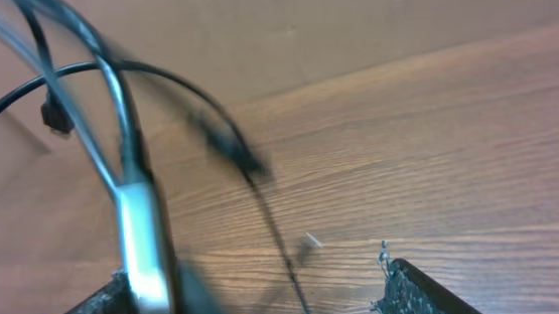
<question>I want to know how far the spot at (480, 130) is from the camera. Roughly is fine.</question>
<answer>41cm</answer>
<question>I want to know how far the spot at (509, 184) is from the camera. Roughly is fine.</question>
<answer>35cm</answer>
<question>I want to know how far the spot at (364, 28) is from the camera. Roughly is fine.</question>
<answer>57cm</answer>
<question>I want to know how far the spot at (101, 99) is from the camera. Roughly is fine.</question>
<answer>79cm</answer>
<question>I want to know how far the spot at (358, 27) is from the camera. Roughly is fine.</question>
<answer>58cm</answer>
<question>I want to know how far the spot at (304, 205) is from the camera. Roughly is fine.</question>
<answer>44cm</answer>
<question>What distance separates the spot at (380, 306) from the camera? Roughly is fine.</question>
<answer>31cm</answer>
